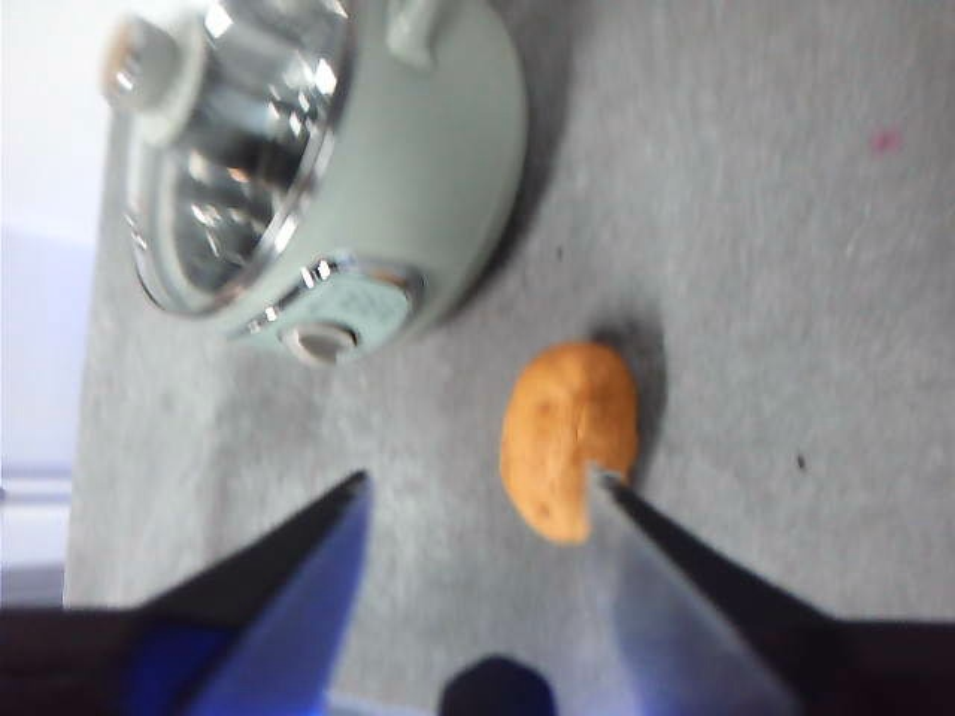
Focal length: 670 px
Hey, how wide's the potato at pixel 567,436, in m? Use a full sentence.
The real width of the potato at pixel 567,436 is roughly 0.064m.

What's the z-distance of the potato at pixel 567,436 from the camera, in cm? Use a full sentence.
Seen from the camera, the potato at pixel 567,436 lies at a depth of 29.6cm.

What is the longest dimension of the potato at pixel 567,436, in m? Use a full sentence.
The actual length of the potato at pixel 567,436 is close to 0.093m.

